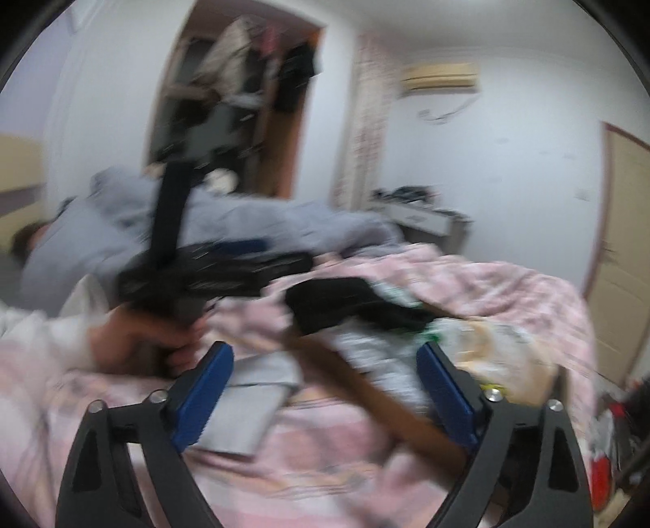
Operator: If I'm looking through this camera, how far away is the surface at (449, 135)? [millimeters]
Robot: 1850mm
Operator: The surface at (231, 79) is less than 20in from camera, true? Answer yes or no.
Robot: no
